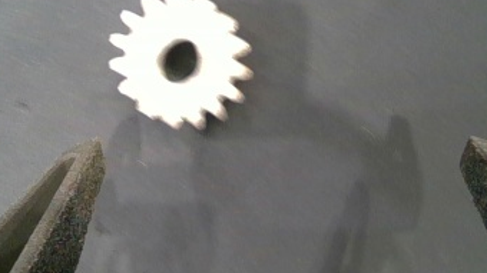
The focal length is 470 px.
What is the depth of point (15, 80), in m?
0.173
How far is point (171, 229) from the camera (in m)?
0.193
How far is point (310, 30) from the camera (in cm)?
17.0
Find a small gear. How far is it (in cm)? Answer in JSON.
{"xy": [181, 67], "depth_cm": 15.6}
